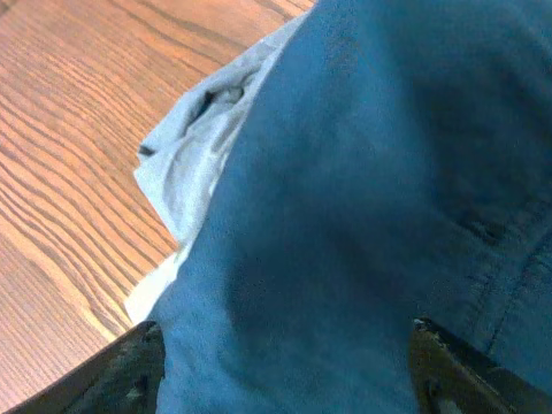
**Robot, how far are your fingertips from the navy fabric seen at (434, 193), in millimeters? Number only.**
118

